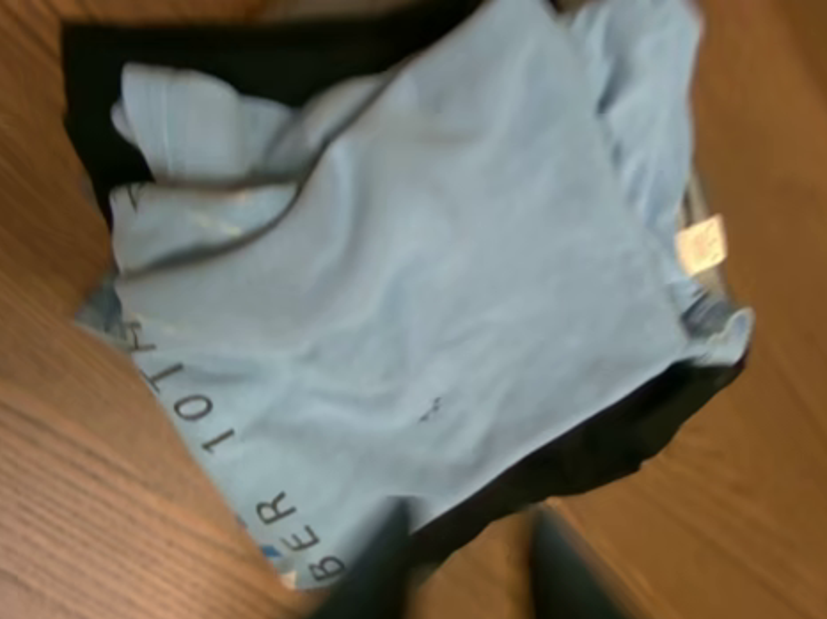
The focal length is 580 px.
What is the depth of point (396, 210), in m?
0.23
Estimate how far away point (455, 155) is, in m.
0.24
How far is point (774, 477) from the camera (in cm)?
50.3
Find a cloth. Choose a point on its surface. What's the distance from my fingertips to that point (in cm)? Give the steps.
Where the fingertips would meet: pixel (468, 524), depth ~ 9.5 cm
Cloth: pixel (403, 291), depth ~ 24.3 cm
Ahead = object depth - fingertip depth = 24.3 - 9.5 = 14.8 cm
Right of the fingertips ~ -2.9 cm
Down from the fingertips ~ -4.6 cm
Distance = sqrt(ahead**2 + right**2 + down**2) = sqrt(14.8**2 + (-2.9)**2 + (-4.6)**2) = 15.8 cm
